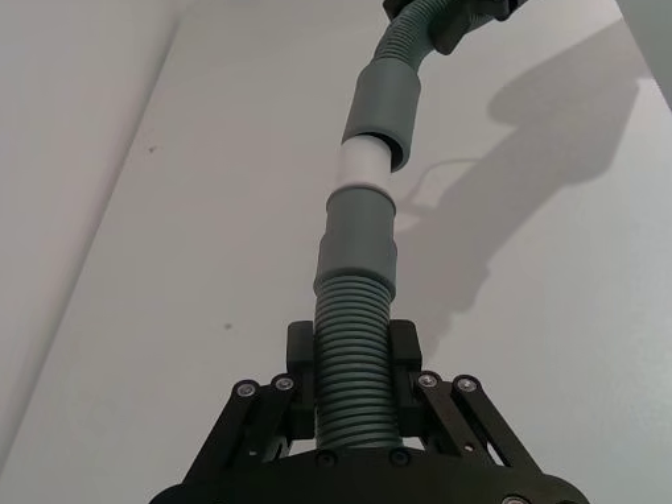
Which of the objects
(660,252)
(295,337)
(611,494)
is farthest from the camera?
(660,252)

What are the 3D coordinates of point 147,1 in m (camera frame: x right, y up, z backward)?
(-0.214, 0.283, -0.599)

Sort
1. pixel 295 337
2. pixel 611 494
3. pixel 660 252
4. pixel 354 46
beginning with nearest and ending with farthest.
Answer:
pixel 295 337 < pixel 611 494 < pixel 660 252 < pixel 354 46

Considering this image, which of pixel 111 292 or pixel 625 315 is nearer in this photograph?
pixel 625 315

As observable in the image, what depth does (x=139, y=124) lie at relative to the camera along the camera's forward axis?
553 mm

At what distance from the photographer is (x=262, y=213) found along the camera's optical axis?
41.2 cm

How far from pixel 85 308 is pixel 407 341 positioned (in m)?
0.30

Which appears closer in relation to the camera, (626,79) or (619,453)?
(619,453)

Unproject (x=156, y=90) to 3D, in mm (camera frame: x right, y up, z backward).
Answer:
(-199, 179, -583)

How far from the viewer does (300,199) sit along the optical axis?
1.350 ft

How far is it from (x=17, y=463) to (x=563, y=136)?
41.3cm

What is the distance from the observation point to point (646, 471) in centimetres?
22.7

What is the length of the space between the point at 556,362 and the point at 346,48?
0.39 m

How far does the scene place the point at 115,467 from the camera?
10.91 inches

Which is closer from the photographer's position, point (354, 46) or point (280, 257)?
point (280, 257)

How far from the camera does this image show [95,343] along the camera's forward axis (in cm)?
34.6

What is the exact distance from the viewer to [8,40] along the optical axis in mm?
388

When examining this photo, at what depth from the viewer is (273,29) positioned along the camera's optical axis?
0.62 meters

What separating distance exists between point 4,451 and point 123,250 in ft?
0.54

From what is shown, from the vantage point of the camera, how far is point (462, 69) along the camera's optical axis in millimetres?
460

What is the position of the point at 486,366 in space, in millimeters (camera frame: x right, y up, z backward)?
(80, -61, -275)

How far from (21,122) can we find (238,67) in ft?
0.81

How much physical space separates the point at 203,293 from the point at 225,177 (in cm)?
13.1
